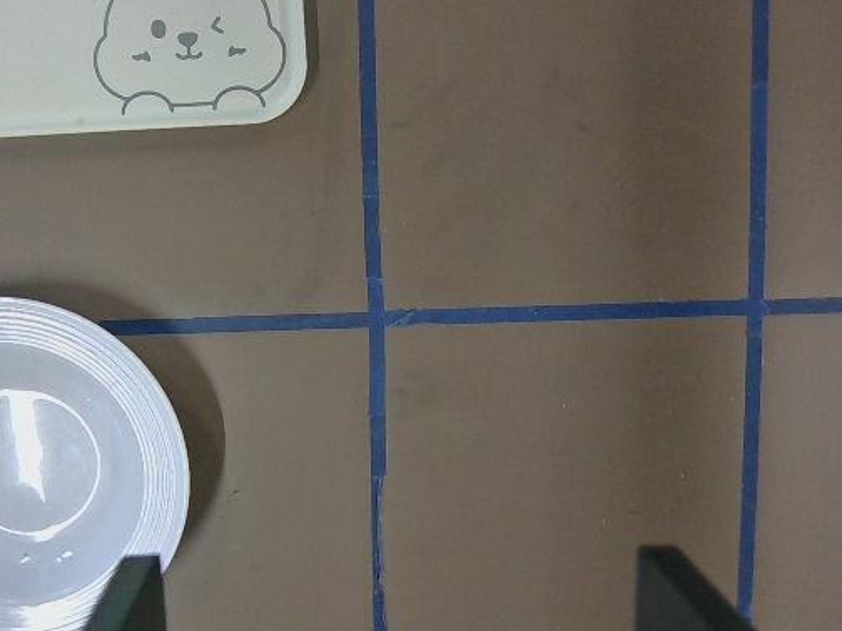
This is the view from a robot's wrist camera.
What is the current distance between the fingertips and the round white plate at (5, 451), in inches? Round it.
16 in
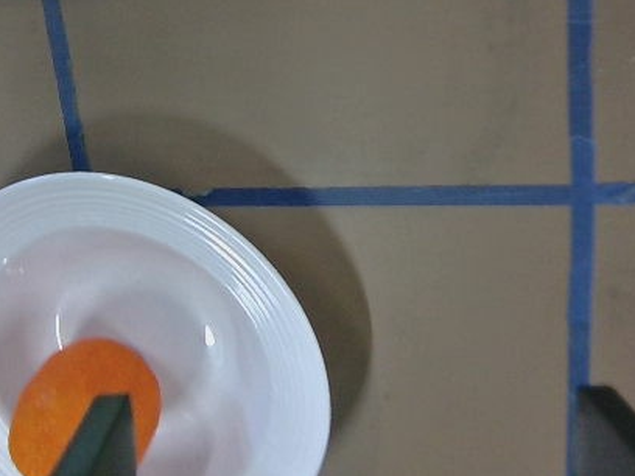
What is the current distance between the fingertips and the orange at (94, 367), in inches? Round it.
9 in
